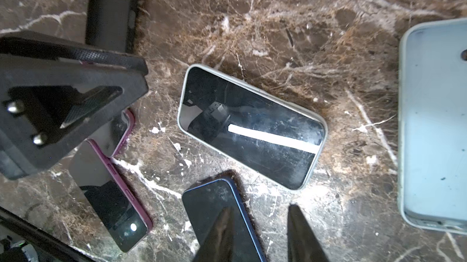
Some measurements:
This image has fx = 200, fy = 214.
1. Once the image is turned upside down by a half-turn rotation, is the navy phone @ (212, 201) on the left or right of the pink phone @ (111, 188)?
left
2. Measuring the gap starting at the pink phone @ (111, 188) and ending at the gripper, which direction would the ruler point, from the camera's view, left or right?
right
3. To set a sponge in the opposite half of the image from the empty blue case @ (465, 124), should the robot put it in the right or left half?
left
